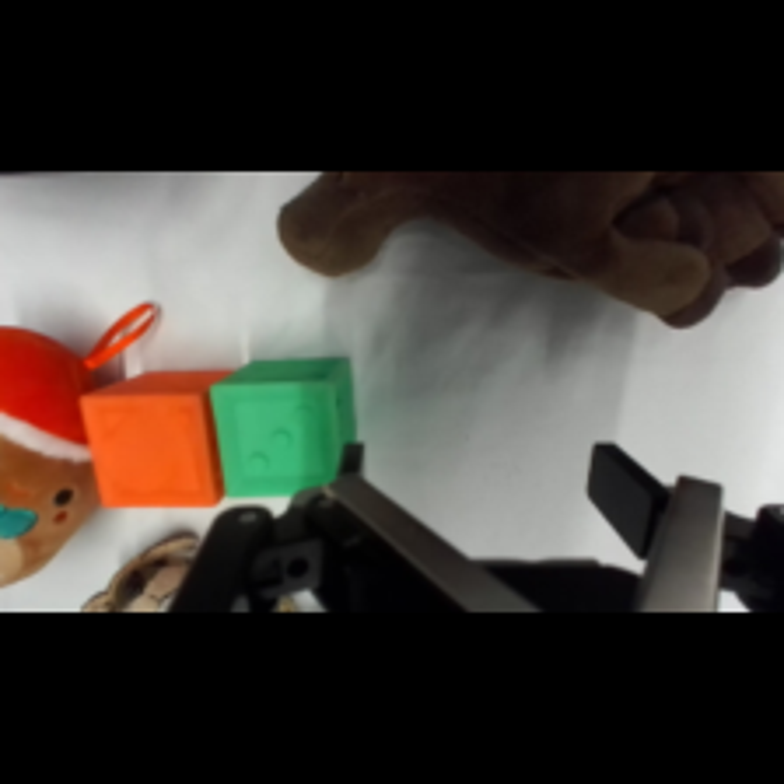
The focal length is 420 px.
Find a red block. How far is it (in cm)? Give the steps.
Position in the image: (152, 442)
Endpoints: (89, 439), (215, 439)
Size in the image = 215 - 89 = 126 px
True size ≈ 5.5 cm
Distance from the camera = focal length * true size / size in the image = 420 * 5.5 / 126 = 18.3 cm
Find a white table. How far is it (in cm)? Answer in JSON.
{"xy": [491, 369], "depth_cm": 22.5}
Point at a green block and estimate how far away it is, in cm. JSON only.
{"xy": [285, 425], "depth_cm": 18.6}
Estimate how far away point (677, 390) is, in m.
0.226
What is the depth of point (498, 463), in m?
0.239
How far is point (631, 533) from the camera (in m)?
0.124
